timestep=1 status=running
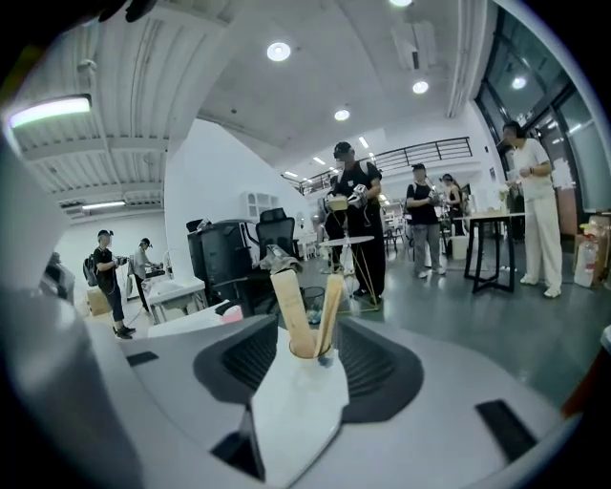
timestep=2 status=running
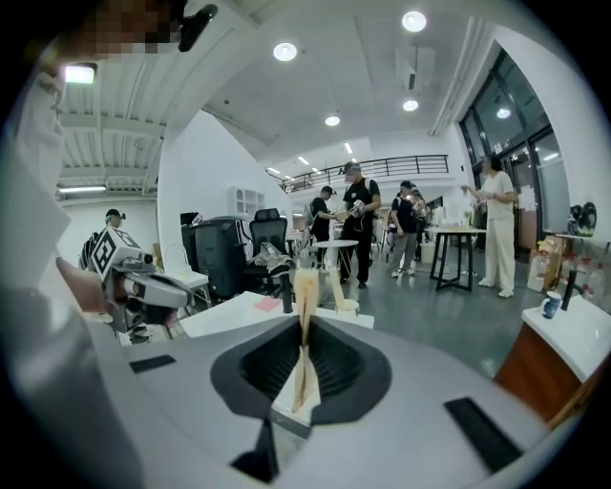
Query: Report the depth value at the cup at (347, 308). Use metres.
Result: about 0.44 m
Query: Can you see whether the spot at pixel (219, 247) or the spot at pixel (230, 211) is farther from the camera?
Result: the spot at pixel (230, 211)
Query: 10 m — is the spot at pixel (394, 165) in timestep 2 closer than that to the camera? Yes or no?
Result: yes
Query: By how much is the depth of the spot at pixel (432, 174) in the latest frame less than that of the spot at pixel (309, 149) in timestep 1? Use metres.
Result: 2.35 m
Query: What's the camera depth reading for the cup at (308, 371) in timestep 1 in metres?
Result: about 0.20 m
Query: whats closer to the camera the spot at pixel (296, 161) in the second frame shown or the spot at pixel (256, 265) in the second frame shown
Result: the spot at pixel (256, 265) in the second frame shown
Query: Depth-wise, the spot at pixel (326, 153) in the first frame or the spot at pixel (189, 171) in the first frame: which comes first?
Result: the spot at pixel (189, 171) in the first frame
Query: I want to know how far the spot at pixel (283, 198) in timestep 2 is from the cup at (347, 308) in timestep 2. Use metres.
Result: about 4.86 m
